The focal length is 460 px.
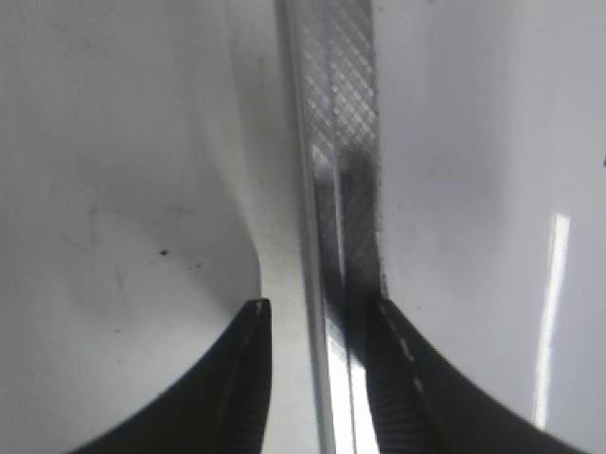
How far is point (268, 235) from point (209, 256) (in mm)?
16

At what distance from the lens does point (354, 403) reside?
13.9 cm

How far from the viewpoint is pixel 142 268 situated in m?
0.117

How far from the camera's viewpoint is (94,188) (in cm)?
10.9

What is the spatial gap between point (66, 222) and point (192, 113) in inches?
1.55

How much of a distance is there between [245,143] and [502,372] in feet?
0.347

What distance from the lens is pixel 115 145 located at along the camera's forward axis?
10.7cm

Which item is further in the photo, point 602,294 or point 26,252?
point 602,294

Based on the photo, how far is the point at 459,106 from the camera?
0.113m

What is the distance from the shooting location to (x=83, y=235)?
0.366 feet

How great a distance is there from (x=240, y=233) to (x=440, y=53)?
64mm

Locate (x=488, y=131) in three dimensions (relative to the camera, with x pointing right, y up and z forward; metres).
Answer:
(0.046, 0.020, 0.116)

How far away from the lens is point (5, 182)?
0.106m

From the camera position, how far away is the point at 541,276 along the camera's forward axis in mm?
135

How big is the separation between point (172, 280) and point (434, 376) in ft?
0.224

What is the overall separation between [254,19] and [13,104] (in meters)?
0.055

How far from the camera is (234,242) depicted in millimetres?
118

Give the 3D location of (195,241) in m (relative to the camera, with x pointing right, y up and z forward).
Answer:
(-0.027, -0.008, 0.117)

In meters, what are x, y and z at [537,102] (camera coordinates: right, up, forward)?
(0.058, 0.027, 0.117)

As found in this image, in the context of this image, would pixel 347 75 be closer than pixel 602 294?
Yes

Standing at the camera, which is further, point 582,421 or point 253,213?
point 582,421
